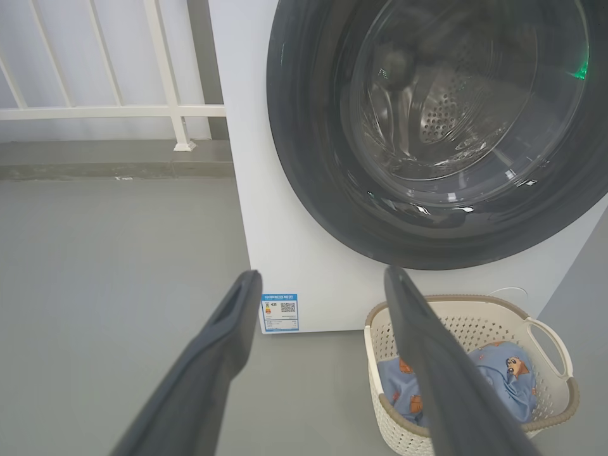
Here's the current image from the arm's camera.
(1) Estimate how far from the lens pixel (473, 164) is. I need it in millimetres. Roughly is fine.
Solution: 453
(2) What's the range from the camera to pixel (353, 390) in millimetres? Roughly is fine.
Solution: 534
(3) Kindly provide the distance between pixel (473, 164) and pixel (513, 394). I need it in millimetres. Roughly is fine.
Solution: 340
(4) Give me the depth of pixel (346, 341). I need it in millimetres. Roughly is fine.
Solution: 614
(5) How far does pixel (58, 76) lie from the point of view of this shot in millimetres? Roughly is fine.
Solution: 987
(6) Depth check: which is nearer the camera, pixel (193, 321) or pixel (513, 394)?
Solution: pixel (513, 394)
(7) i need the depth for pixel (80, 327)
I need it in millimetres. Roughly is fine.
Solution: 657
